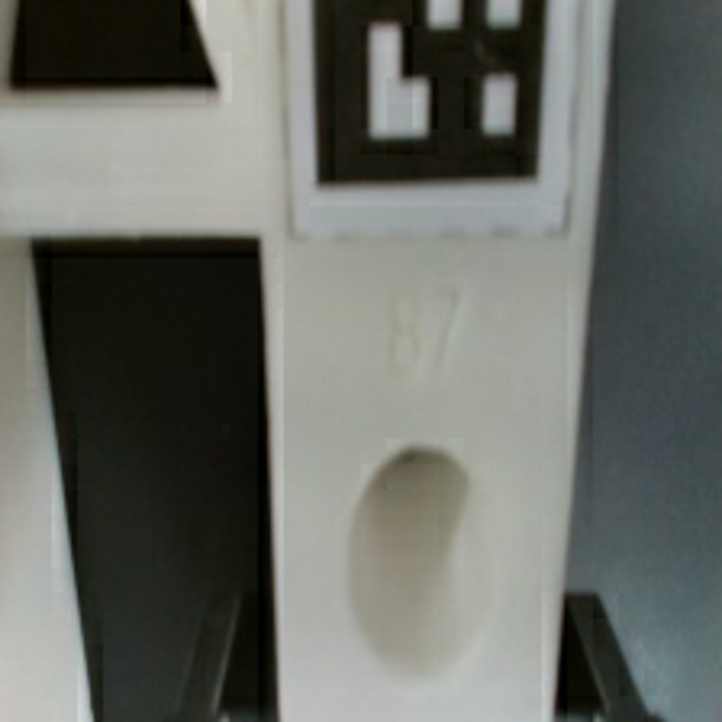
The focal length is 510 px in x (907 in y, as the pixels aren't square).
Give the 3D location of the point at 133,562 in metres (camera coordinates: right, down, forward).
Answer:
(-0.040, 0.020, 0.087)

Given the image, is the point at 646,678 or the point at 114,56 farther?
the point at 646,678

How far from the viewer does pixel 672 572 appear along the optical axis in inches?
3.50

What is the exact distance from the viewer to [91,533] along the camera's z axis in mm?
83

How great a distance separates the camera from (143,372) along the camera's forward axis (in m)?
0.082

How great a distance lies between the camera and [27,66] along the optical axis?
0.223ft

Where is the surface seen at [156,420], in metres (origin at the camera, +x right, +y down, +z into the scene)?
(-0.034, 0.006, 0.084)

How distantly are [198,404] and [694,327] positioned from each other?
7.9 cm

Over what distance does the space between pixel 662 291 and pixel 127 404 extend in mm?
85

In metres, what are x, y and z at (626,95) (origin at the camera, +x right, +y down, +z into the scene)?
(0.038, -0.021, 0.074)

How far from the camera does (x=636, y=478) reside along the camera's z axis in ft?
0.281

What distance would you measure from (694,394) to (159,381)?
0.087 meters

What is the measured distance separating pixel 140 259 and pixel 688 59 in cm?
8.2

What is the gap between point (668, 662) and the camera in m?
0.092

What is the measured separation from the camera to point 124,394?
83 millimetres

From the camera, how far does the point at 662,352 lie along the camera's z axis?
3.19 inches

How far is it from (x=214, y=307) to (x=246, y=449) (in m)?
0.014

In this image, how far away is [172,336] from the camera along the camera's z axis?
0.081 metres
